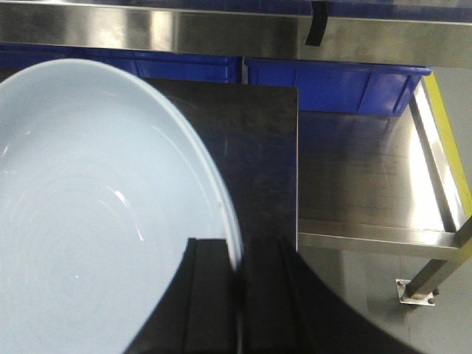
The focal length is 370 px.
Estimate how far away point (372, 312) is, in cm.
109.5
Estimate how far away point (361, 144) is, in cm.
102.6
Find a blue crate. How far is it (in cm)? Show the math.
Pixel: (343, 88)
Endpoints: (249, 83), (413, 91)
Apparent size = sqrt((413 - 249)**2 + (91 - 83)**2) = 164 px
Real size ~ 44.9 cm
Depth = focal length * real size / apparent size = 370 * 44.9 / 164 = 101.3 cm
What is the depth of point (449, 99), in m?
1.72
